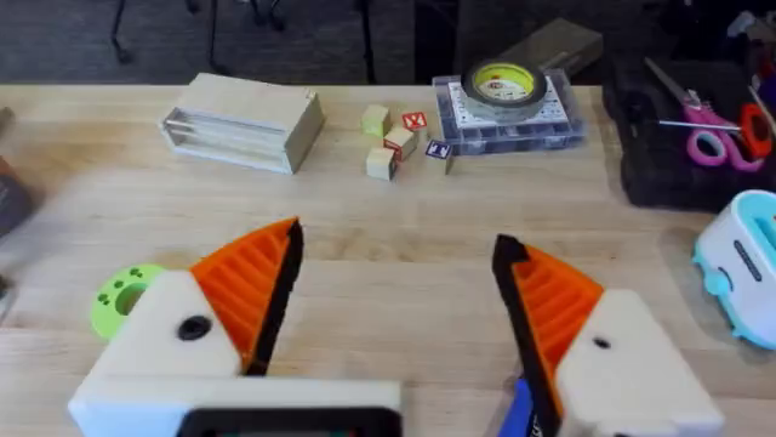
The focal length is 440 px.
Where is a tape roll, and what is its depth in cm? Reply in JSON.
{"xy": [505, 85], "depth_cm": 62.3}
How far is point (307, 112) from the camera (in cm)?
59.2
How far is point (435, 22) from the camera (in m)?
1.52
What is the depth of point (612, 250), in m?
0.51
